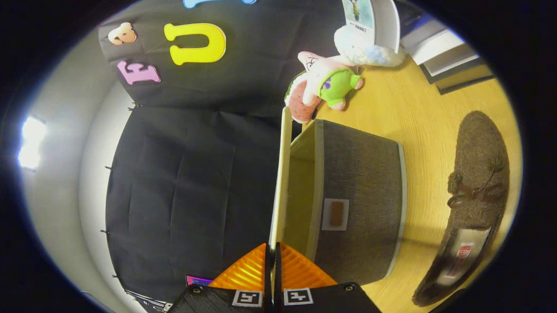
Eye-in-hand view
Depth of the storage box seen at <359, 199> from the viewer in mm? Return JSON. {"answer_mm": 184}
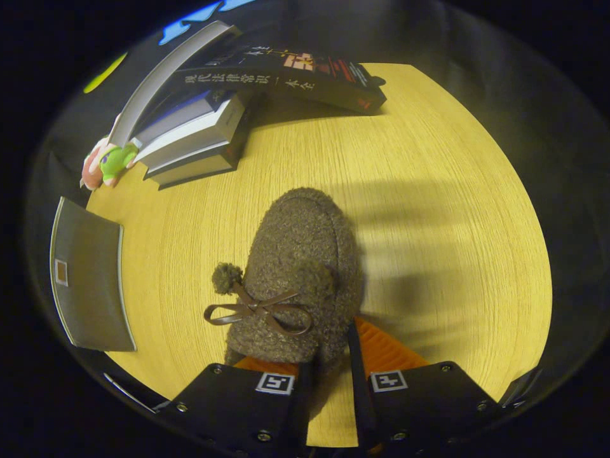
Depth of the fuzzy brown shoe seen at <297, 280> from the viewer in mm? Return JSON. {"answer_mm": 115}
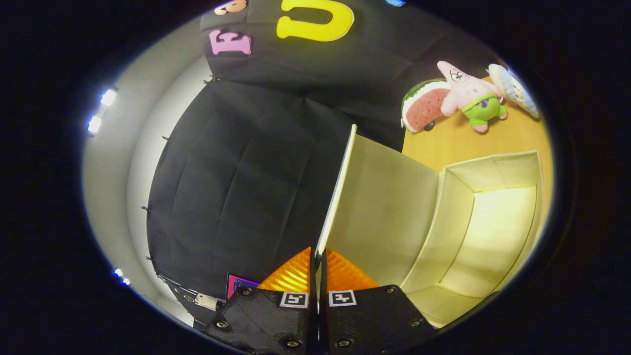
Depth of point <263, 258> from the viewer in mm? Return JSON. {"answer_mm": 796}
